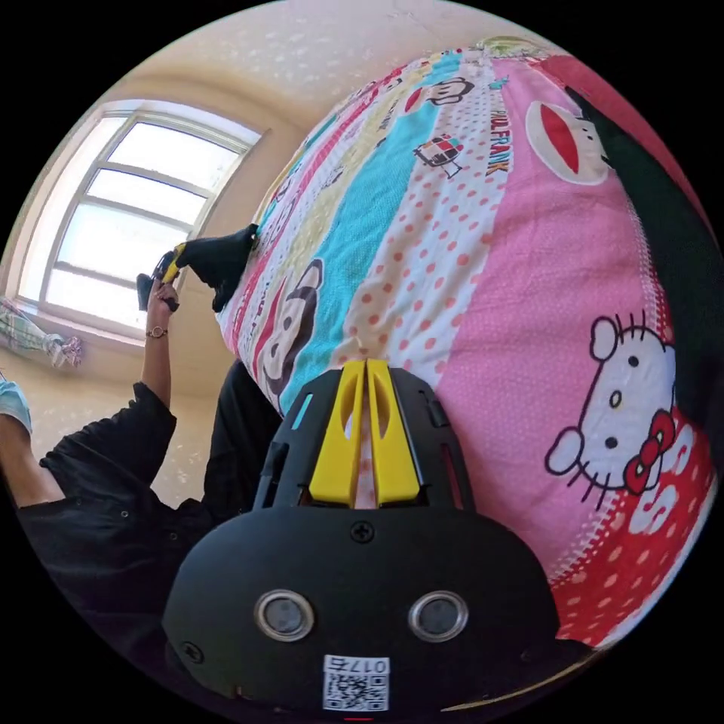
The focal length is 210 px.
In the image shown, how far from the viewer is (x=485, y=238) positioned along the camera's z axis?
79 mm

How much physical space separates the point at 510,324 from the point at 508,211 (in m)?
0.058

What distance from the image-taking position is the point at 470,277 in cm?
8.7

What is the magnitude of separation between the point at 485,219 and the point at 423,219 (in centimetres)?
3.8

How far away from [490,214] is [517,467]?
114 millimetres

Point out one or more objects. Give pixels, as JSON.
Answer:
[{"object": "window", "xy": [128, 219]}]

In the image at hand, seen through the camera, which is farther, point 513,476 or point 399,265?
point 399,265

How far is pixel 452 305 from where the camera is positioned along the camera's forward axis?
3.67 inches

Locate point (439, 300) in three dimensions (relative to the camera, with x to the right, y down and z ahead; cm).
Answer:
(3.8, -3.4, 9.7)

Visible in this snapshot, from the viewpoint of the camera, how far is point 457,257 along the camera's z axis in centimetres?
8.9

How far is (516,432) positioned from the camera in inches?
2.62

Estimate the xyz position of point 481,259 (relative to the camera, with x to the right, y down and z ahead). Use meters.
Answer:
(0.056, -0.052, 0.082)

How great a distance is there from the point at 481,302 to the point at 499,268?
18mm

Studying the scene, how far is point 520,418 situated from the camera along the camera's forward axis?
0.218 ft

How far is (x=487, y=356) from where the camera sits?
8.0cm

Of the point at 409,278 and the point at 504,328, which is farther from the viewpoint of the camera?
the point at 409,278

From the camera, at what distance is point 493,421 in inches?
2.92

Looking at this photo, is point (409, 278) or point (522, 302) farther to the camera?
point (409, 278)
